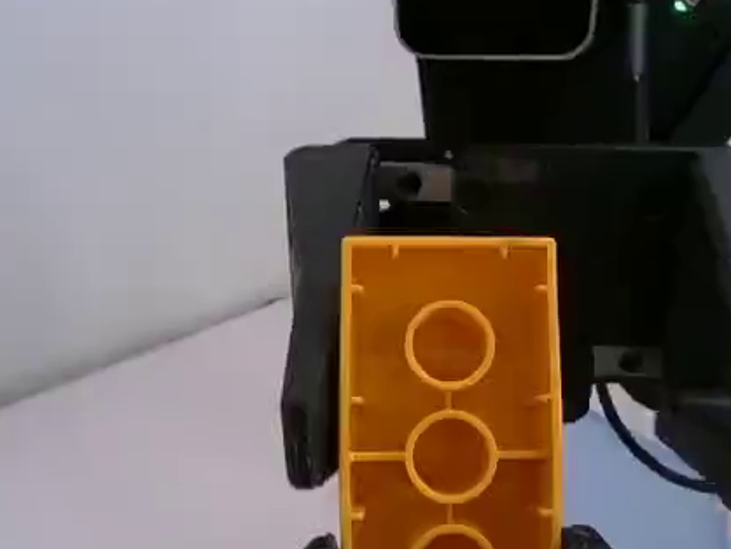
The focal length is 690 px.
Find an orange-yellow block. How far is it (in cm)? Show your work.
Position in the image: (448, 411)
Edge pixels: (341, 467), (560, 467)
Span in pixels = 560 - 341 = 219 px
Physical span ≈ 3.0 cm
Distance = focal length * physical span / span in pixels = 690 * 3.0 / 219 = 9.5 cm
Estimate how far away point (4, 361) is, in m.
0.499
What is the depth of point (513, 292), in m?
0.102
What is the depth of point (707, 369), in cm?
13.9
